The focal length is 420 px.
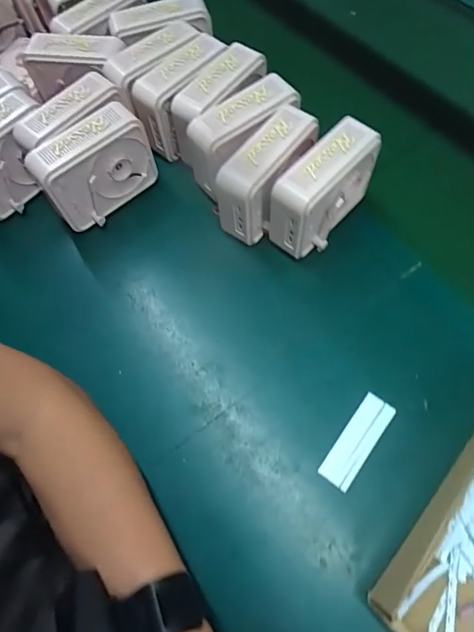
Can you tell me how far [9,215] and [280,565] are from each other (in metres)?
0.485

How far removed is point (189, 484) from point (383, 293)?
0.270m

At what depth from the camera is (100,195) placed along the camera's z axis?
0.477 meters

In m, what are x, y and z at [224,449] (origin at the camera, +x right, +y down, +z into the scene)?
(-0.012, 0.124, 0.388)

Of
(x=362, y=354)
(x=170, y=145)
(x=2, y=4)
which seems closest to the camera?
(x=362, y=354)

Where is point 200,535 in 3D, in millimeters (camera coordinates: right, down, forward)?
(-32, 188, 357)

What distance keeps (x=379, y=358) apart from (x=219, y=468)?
185 mm

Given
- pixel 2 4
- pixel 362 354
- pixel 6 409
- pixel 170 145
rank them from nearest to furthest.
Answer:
pixel 6 409 < pixel 362 354 < pixel 170 145 < pixel 2 4

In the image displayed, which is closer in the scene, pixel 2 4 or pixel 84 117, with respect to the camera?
pixel 84 117

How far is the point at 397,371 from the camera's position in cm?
40.2

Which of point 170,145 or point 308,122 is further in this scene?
point 170,145

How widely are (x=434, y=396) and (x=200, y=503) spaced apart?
237mm

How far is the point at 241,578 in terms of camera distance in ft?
1.124

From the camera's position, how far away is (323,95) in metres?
0.651

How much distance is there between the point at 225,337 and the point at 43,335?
0.196 m

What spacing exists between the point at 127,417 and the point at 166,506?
0.297ft

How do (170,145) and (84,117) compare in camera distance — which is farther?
(170,145)

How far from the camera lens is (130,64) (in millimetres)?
479

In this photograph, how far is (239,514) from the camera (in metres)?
0.363

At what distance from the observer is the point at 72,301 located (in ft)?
1.544

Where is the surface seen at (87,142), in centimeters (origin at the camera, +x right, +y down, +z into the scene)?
(-15.5, -17.9, 42.9)

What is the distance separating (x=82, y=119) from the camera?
0.435 meters

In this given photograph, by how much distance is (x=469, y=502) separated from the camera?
0.344 meters
